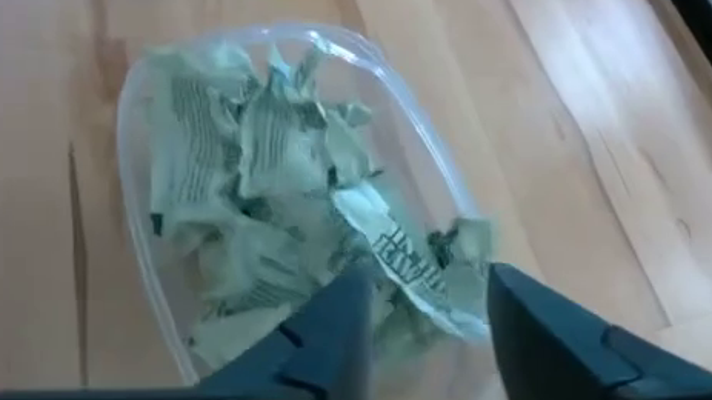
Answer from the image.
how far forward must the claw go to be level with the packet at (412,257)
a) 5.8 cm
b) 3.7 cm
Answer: b) 3.7 cm
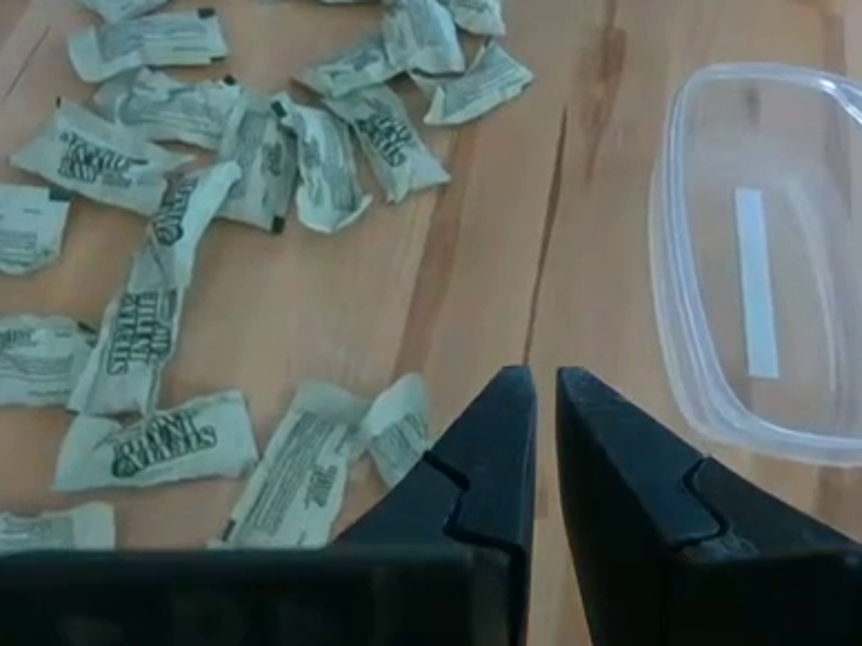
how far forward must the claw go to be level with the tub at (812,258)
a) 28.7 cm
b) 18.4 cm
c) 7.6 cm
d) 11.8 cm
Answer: b) 18.4 cm
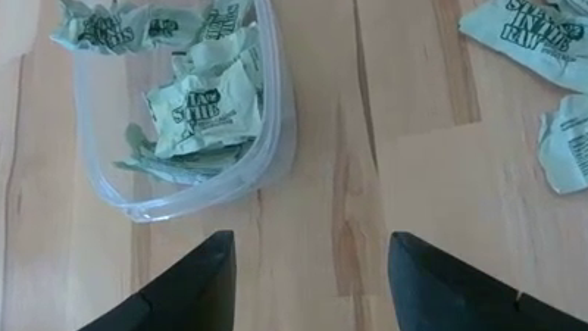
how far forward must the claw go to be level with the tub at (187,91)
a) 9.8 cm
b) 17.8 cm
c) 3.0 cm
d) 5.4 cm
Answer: a) 9.8 cm
